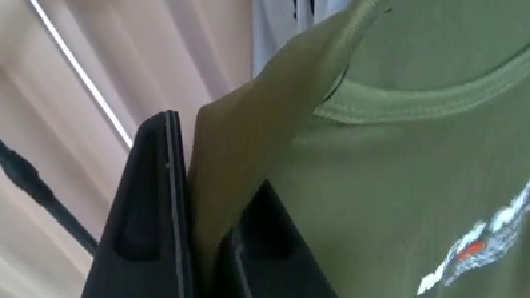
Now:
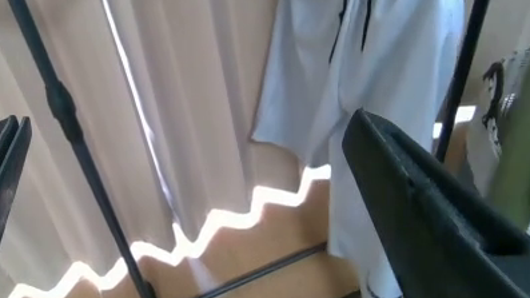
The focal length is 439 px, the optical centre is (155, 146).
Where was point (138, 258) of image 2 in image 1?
hidden
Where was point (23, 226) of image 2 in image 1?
[34, 262]
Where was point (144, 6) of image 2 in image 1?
[99, 27]
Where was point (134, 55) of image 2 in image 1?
[101, 78]
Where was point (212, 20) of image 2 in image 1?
[176, 24]
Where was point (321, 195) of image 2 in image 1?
hidden
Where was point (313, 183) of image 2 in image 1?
hidden
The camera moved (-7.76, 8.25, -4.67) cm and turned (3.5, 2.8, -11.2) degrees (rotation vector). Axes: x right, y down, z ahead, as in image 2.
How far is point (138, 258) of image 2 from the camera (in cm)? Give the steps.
Same point in image 1: hidden, so can't triangulate
Depth by eye ~ 131.2 cm
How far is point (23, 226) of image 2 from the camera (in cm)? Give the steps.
Same point in image 1: (34, 262)
Lens distortion: small
Without the rotation = (34, 262) rotated by (-3.5, -2.8, 11.2) degrees = (-15, 264)
Disparity in x = -15 - 23 = -38 px
Pixels from centre = -15 - 155 = -170 px
Depth = (focal length * move right - pixels from centre * move ahead) / disparity = (439 * (-7.76) - (-170) * (-4.67)) / (-38) = (-3406.64 - 793.9) / (-38) = -4200.54 / (-38) = 110.5 cm
